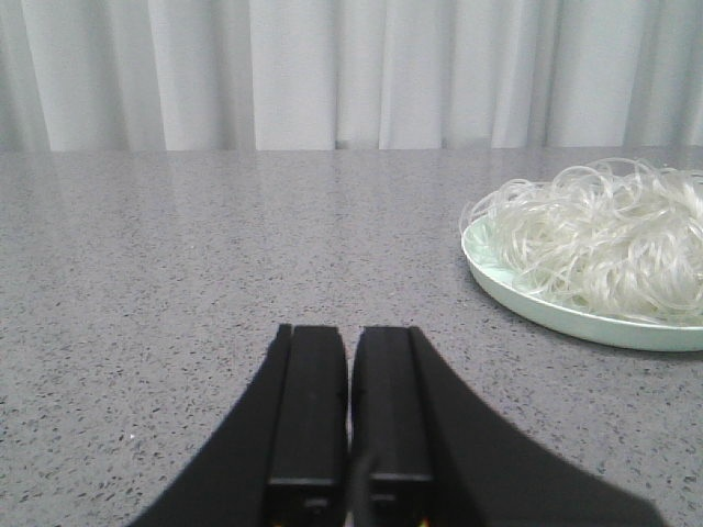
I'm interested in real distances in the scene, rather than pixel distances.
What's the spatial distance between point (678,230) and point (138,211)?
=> 0.424 meters.
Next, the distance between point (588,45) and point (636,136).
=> 0.143 meters.
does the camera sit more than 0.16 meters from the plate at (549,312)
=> Yes.
